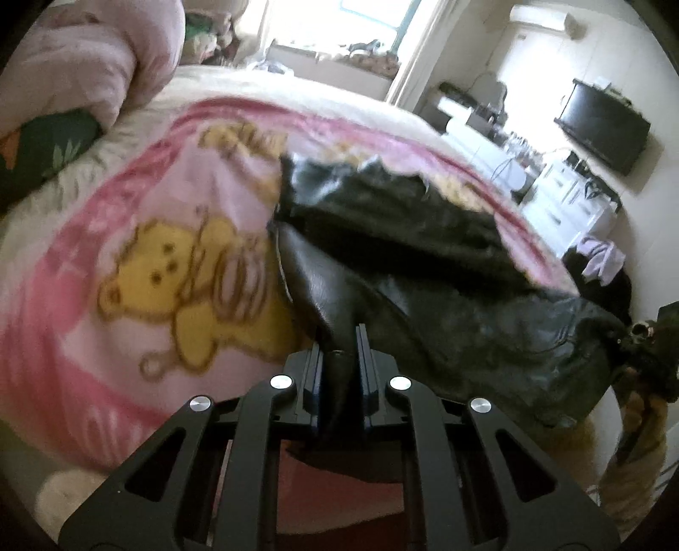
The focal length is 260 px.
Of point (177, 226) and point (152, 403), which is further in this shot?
point (177, 226)

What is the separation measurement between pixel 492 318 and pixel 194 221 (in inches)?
15.87

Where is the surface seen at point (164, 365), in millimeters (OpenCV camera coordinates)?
(-135, 74, 159)

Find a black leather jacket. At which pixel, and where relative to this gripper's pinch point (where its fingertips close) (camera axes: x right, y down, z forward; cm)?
(424, 254), offset (11.2, -5.5, 19.7)

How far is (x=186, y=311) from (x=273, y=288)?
8.8cm

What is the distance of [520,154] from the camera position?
5.124ft

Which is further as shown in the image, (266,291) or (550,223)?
(550,223)

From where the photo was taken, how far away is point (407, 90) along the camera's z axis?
228.1cm

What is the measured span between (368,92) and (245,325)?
3024mm

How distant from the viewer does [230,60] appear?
1544 millimetres

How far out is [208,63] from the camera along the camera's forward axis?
1.290 m

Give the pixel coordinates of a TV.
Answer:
(602, 123)

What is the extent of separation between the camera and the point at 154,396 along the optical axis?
13.9 cm

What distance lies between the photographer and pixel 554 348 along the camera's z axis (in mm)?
282

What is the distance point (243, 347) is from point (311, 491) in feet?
0.419

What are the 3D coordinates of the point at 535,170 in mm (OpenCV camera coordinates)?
(1390, -705, 1357)

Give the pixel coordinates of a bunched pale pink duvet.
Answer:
(71, 63)

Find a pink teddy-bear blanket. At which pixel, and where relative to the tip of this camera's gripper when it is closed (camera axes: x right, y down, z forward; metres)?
(140, 263), offset (-0.200, -0.041, 0.078)

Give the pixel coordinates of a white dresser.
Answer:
(564, 198)

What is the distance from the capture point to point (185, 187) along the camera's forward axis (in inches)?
12.57

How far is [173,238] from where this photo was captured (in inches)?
9.77

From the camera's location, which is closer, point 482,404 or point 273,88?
point 482,404
